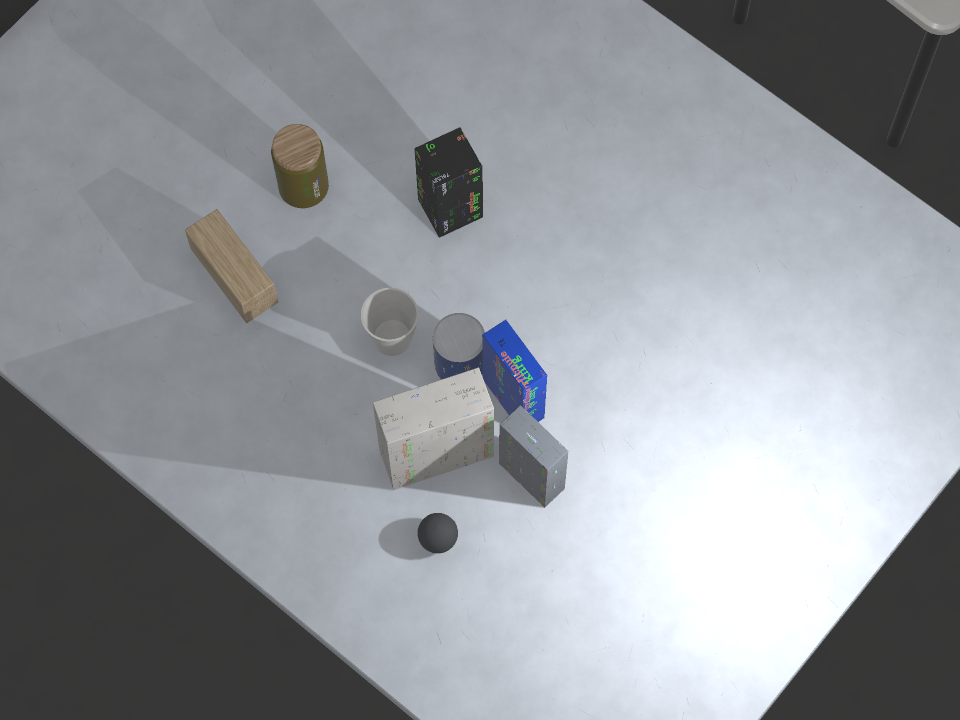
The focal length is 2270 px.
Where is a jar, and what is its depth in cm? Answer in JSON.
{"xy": [300, 166], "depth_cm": 323.8}
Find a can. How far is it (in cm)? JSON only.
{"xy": [457, 345], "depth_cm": 317.3}
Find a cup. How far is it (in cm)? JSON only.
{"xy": [390, 320], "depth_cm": 330.1}
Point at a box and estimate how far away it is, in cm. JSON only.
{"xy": [449, 182], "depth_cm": 319.2}
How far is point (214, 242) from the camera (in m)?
3.271
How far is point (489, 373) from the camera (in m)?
3.207
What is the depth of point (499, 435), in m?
3.109
